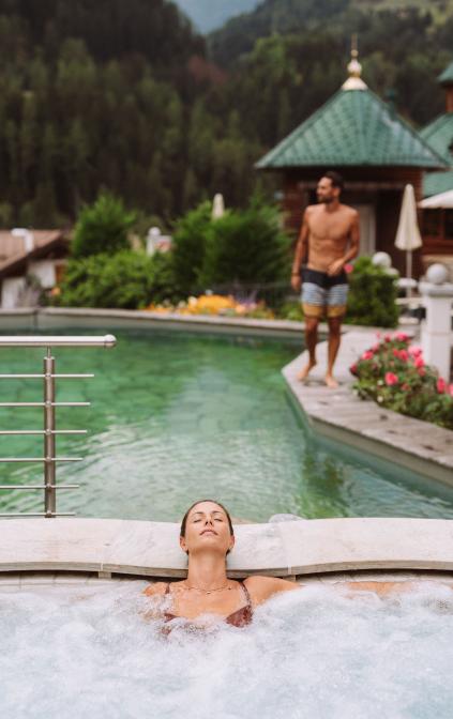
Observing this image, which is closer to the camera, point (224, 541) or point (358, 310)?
point (224, 541)

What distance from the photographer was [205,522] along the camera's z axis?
13.8ft

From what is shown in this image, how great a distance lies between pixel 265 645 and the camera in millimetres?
4172

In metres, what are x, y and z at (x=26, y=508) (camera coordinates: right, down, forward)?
(-1.39, 1.04, 6.32)

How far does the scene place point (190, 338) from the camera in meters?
15.4

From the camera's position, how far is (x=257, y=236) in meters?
17.3

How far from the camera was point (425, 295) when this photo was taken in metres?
8.88

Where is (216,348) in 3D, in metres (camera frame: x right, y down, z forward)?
(-0.15, -0.18, 14.30)

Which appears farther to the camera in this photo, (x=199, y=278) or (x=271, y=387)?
(x=199, y=278)

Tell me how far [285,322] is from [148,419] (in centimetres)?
644

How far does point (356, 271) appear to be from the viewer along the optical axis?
1470cm

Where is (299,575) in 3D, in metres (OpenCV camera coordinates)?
(0.34, 1.01, 4.27)

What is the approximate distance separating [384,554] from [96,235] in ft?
54.1

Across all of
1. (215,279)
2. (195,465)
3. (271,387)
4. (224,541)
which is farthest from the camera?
(215,279)

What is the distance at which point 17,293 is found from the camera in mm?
21031

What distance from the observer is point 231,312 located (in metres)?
16.3

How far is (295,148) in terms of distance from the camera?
22969 mm

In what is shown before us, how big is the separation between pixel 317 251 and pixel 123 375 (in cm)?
375

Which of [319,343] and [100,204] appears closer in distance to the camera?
[319,343]

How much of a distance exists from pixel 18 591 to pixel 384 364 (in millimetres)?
5393

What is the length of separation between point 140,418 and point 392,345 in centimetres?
274

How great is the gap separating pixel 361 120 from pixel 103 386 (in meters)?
14.8

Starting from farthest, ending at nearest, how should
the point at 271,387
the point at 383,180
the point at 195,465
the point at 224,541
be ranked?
1. the point at 383,180
2. the point at 271,387
3. the point at 195,465
4. the point at 224,541
